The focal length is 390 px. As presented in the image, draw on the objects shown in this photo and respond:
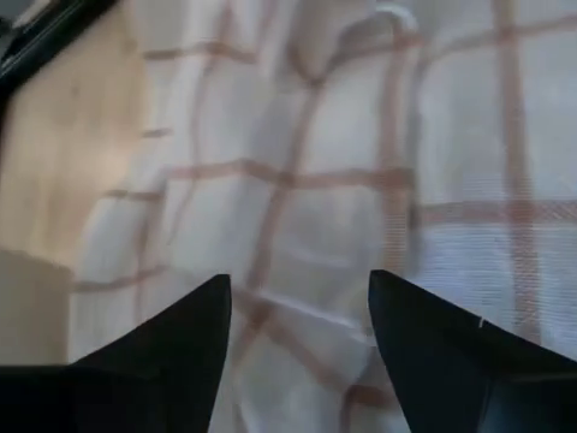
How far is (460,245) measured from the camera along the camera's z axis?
0.128 metres

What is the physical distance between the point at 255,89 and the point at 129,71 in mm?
176

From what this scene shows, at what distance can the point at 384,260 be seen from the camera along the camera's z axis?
5.39 inches

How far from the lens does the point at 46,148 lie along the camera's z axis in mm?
342

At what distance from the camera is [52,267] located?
24.1 cm

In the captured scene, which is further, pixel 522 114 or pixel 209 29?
pixel 209 29

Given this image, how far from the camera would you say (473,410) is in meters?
0.063

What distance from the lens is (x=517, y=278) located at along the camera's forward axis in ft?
0.392

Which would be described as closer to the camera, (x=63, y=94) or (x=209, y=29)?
(x=209, y=29)

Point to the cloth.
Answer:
[299, 325]

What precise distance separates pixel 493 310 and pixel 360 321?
0.137ft

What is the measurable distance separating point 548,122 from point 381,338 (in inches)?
3.54

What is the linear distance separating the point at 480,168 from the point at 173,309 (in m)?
0.108

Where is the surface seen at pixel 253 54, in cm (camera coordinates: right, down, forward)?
(-1.7, -7.6, 18.4)

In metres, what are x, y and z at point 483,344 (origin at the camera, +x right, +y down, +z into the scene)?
(0.033, 0.021, 0.066)

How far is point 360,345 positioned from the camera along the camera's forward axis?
0.135 metres

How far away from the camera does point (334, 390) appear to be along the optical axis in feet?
0.456

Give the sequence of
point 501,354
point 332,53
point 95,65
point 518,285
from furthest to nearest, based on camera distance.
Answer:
point 95,65, point 332,53, point 518,285, point 501,354
